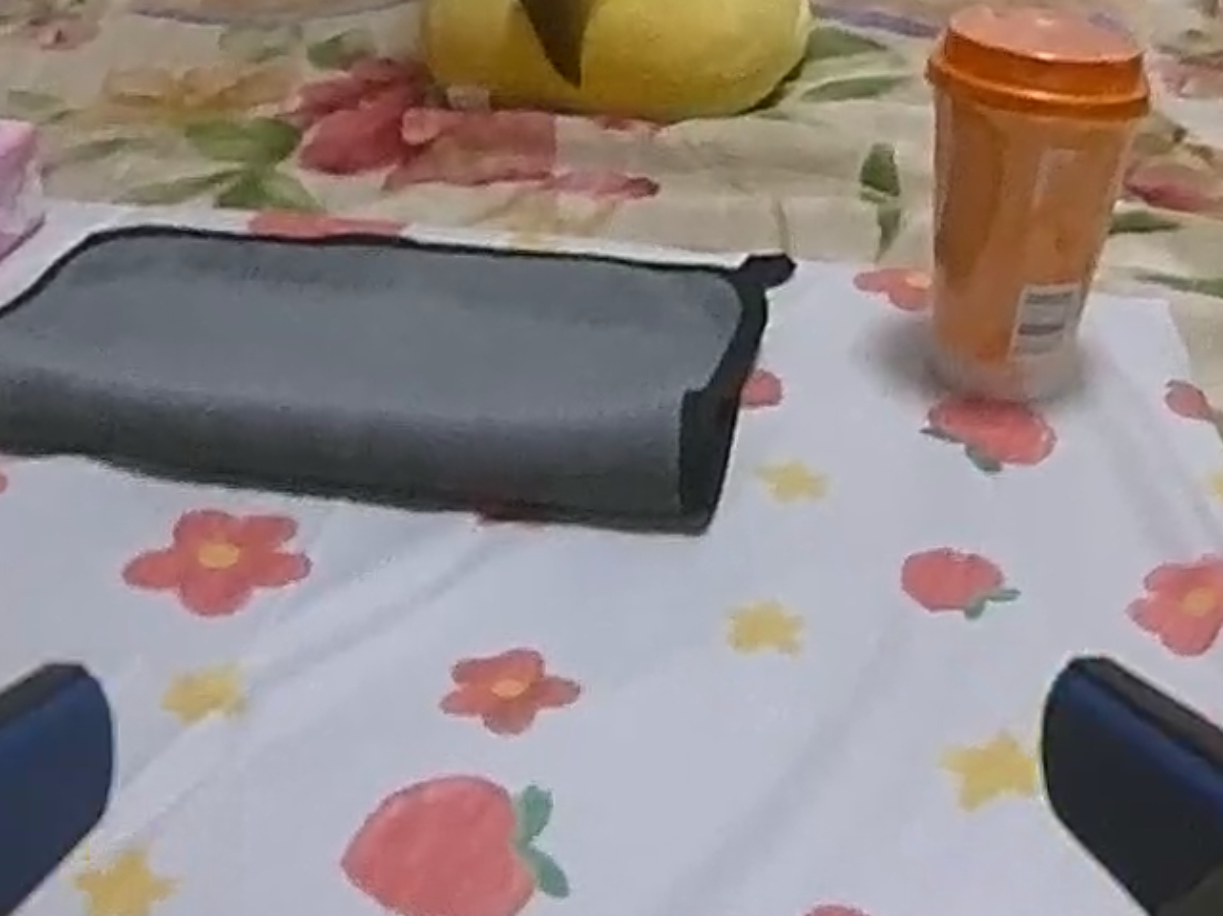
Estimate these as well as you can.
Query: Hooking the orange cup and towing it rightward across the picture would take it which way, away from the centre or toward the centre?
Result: Away from the centre
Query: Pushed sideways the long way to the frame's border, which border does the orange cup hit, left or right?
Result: Left
